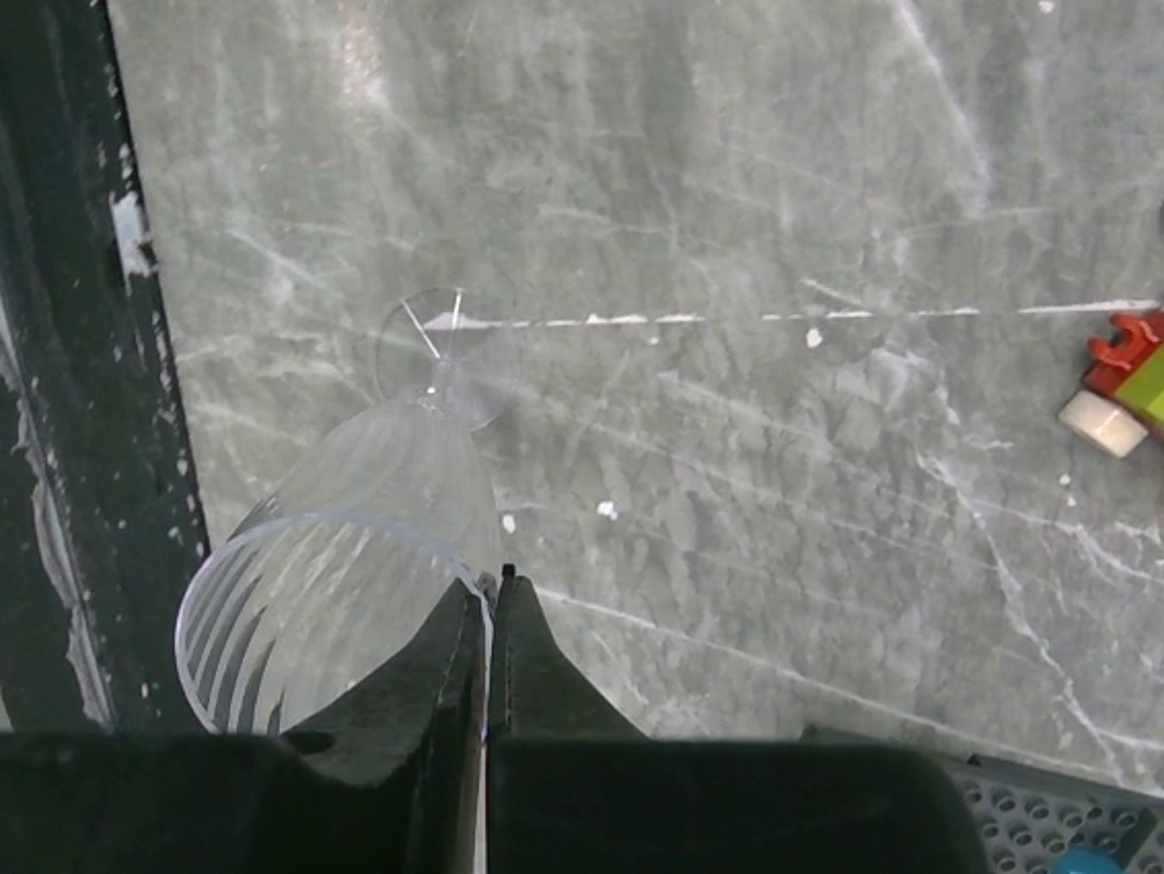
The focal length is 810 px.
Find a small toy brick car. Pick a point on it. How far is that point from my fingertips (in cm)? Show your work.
Where the fingertips would meet: pixel (492, 589), depth ≈ 14.9 cm
Small toy brick car: pixel (1115, 410), depth ≈ 29.0 cm
Forward = object depth - fingertip depth = 29.0 - 14.9 = 14.1 cm
Right of the fingertips ≈ 22.1 cm
Down from the fingertips ≈ -4.7 cm
Straight-line distance = √(forward² + right² + down²) = √(14.1² + 22.1² + (-4.7)²) = 26.6 cm
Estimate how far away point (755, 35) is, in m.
0.275
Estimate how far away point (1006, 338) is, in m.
0.306
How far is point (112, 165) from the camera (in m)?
0.301
